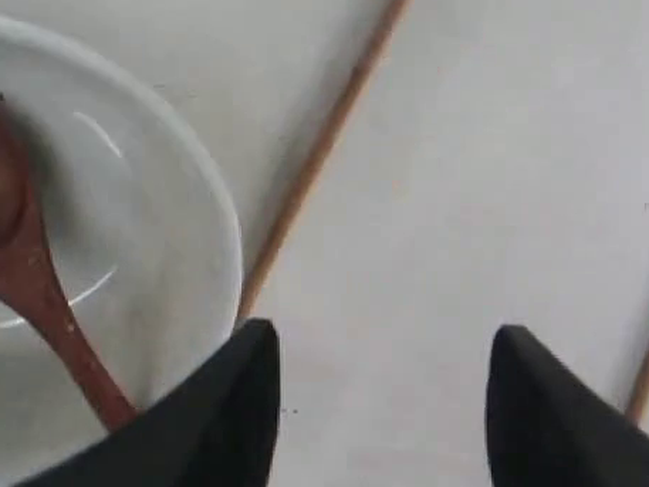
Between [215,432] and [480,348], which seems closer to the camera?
[215,432]

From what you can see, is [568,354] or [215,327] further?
[568,354]

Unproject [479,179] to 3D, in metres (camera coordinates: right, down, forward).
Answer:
(0.056, -0.023, 0.250)

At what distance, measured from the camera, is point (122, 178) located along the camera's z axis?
21.7 cm

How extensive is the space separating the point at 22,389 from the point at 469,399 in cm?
16.7

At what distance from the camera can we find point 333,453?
28.8 centimetres

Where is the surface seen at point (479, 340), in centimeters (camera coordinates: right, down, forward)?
(6.2, 3.9, 27.9)

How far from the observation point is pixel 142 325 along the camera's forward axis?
22.0cm

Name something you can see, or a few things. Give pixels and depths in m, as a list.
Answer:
- pale bowl (158, 169): 0.213 m

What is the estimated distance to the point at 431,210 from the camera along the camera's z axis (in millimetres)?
251

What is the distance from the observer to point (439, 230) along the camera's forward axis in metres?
0.255

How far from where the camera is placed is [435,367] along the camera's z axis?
281 mm

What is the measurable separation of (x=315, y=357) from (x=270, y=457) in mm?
152

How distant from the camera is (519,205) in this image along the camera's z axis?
0.845 ft

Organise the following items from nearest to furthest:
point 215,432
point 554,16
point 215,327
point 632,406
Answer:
point 215,432, point 215,327, point 554,16, point 632,406

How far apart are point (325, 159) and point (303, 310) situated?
58 millimetres

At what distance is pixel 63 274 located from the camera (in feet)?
0.743

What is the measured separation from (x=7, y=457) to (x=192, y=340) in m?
0.062
